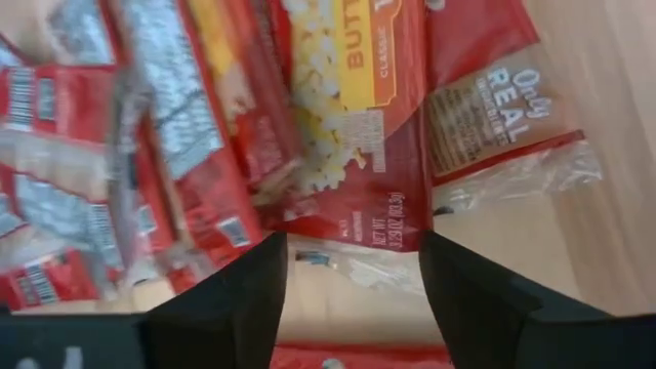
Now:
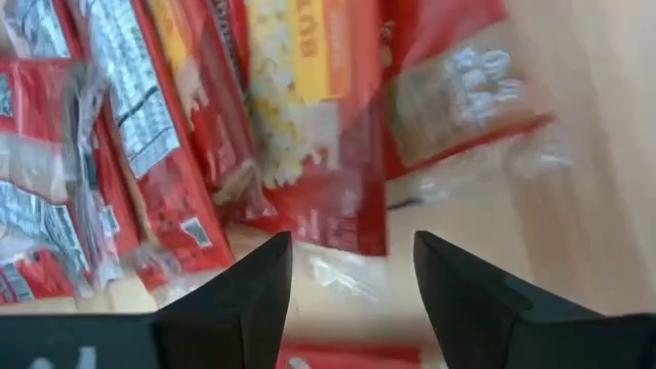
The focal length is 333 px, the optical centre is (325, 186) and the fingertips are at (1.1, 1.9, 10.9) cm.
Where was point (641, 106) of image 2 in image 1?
out of view
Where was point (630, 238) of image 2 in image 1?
out of view
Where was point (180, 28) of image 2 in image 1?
[227, 34]
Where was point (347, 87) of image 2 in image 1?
[393, 96]
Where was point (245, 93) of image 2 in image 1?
[288, 101]
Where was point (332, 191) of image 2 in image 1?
[376, 194]
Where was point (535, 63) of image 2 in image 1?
[567, 82]
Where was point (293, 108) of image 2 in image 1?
[337, 116]
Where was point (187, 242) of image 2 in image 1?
[222, 242]
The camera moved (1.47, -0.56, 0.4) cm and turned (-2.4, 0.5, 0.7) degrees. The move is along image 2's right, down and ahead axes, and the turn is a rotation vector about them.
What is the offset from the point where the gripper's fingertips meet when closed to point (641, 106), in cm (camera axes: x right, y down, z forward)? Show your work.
Same point in image 1: out of view, so can't triangulate
Depth by eye: about 10.1 cm
Right of the camera = (x - centre x) * depth / focal length = (641 - 325) * 10.1 / 333 = 9.6 cm
Down from the camera = (y - centre y) * depth / focal length = (106 - 186) * 10.1 / 333 = -2.4 cm
Offset = (right, down, depth) - fingertips = (9.6, -2.4, 10.1) - (1.1, 1.9, 10.9) = (8.5, -4.3, -0.8) cm
Would closing now pinch that exact spot? no
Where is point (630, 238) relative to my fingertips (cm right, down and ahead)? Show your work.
Same point in image 1: out of view, so can't triangulate
Depth by eye: about 10.5 cm
Right of the camera: about 9.8 cm
Down from the camera: about 1.6 cm
Offset = (right, down, depth) - fingertips = (9.8, 1.6, 10.5) - (1.1, 1.9, 10.9) = (8.7, -0.3, -0.4) cm
Would closing now pinch that exact spot? no
